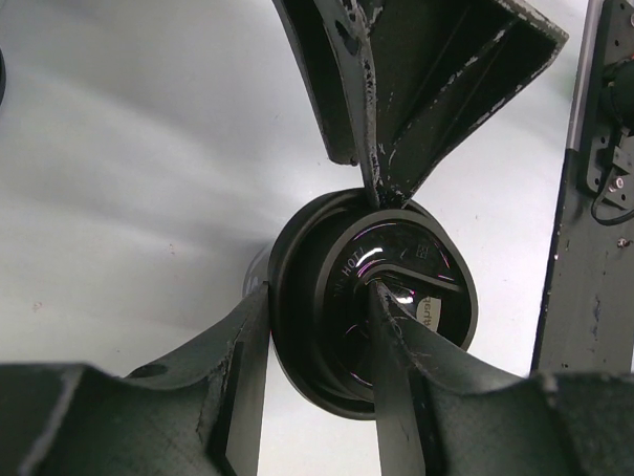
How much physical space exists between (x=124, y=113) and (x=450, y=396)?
217 millimetres

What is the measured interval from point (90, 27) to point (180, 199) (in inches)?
3.79

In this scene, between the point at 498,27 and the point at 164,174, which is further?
the point at 164,174

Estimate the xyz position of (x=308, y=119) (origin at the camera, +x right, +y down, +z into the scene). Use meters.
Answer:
(-0.005, -0.074, 0.257)

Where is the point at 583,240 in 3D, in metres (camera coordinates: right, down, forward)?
(0.234, 0.002, 0.352)

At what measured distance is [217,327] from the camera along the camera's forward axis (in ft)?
0.337

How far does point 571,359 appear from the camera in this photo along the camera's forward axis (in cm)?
33.5

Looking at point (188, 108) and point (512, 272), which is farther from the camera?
point (512, 272)

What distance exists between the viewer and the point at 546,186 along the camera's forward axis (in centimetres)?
34.3

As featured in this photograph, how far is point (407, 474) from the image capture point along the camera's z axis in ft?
0.261

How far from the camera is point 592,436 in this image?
3.1 cm

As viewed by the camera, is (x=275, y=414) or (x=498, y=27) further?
(x=275, y=414)

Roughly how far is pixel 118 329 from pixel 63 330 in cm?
2.4

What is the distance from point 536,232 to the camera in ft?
1.095

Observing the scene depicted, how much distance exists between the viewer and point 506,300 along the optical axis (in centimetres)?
31.5

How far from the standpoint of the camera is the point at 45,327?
0.634ft

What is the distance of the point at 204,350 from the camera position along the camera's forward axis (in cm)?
8.7

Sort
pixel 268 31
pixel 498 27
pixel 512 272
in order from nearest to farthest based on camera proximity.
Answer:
pixel 498 27 < pixel 268 31 < pixel 512 272

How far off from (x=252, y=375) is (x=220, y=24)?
0.212 m

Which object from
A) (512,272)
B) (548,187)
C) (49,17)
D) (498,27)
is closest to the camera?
(498,27)

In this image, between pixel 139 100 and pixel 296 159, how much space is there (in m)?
0.091

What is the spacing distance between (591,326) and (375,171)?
31.4 cm

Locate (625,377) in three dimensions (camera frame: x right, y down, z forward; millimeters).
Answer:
(26, 12, 34)
